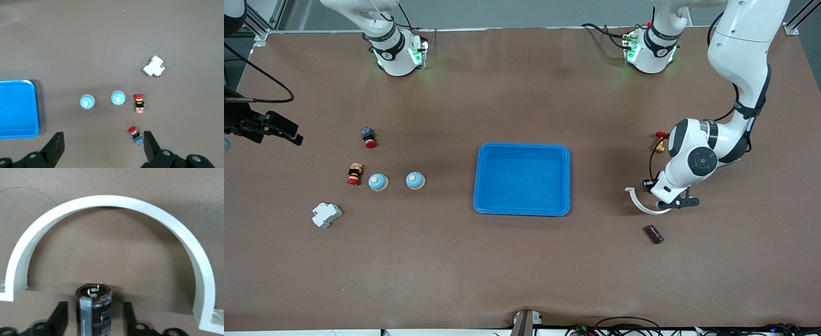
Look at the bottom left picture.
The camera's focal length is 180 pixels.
How far does the dark red capacitor near (93, 318) lie from the point of view of this shot? A rough figure will do.
Answer: The photo places the dark red capacitor near (93, 318) at a depth of 14 cm.
Estimate depth: the surface at (180, 296). A rough figure will do.
Answer: Along the camera's viewing axis, the surface at (180, 296) is 16 cm out.
Is the surface at (206, 333) or the surface at (175, 171) the nearer one?
Answer: Out of the surface at (206, 333) and the surface at (175, 171), closest to the camera is the surface at (175, 171).
Tell me if the surface at (33, 193) is beyond 10 cm from the camera. Reply YES or NO.
Answer: YES.
how far between the dark red capacitor near (93, 318) and the surface at (216, 219)
A rough figure will do.
Answer: Straight-line distance, the dark red capacitor near (93, 318) to the surface at (216, 219): 12 cm.
